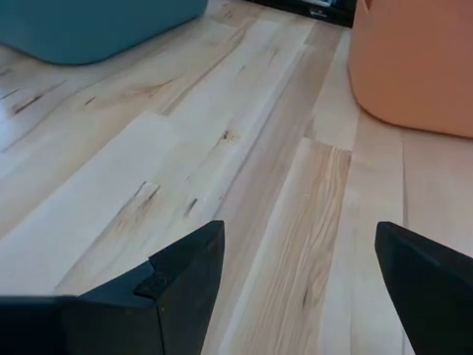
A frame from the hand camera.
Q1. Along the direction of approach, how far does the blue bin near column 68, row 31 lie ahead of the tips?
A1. 19.8 centimeters

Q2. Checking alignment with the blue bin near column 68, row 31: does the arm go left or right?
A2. left

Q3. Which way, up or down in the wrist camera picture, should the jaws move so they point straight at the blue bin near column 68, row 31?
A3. up

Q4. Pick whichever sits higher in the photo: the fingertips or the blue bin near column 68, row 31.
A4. the blue bin near column 68, row 31

